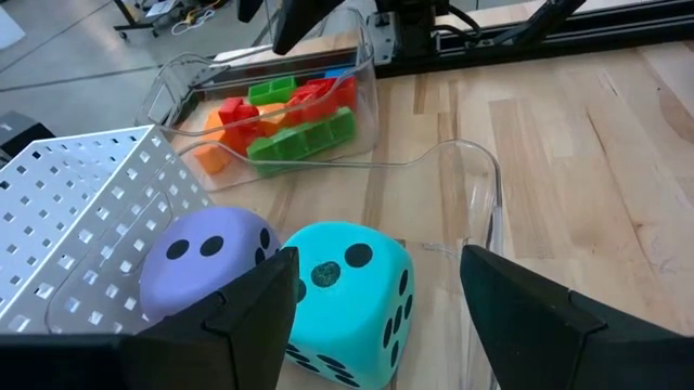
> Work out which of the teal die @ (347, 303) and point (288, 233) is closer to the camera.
the teal die @ (347, 303)
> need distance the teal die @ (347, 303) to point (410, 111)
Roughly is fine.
30 centimetres
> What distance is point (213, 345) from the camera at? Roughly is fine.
5 centimetres
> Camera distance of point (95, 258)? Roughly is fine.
24 centimetres
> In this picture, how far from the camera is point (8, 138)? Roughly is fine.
242 centimetres
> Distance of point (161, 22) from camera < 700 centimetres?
yes
